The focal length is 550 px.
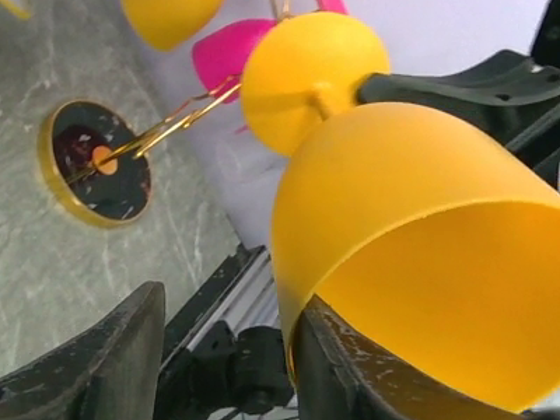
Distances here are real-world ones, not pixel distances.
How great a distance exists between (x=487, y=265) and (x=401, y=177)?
0.07 m

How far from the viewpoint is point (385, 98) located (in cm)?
26.8

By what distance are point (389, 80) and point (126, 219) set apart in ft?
1.42

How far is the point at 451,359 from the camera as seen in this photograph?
180mm

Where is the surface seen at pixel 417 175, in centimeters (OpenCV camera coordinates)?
(3.3, -0.8, 13.6)

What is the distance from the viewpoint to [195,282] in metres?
0.73

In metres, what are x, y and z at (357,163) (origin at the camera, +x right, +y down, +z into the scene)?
(0.021, -0.013, 0.151)

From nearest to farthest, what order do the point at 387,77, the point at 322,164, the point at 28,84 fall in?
the point at 322,164 < the point at 387,77 < the point at 28,84

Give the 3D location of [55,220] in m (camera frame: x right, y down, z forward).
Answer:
(-0.239, 0.011, 0.563)

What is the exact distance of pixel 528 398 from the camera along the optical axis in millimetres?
161

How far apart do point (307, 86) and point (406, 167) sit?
133 mm

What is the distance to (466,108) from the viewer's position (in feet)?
0.95

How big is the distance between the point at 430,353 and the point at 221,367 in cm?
47.0

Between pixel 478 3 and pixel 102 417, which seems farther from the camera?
pixel 478 3

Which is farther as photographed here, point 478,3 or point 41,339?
point 478,3

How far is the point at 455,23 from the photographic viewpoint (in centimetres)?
68.6

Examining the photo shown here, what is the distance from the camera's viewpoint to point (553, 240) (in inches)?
6.49

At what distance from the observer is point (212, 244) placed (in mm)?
790

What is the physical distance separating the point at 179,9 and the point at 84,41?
0.724ft

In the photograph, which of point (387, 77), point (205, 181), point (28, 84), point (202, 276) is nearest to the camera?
point (387, 77)

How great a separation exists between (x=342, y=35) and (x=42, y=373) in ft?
0.71

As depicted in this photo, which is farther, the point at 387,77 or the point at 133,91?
the point at 133,91

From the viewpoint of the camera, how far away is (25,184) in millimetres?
547
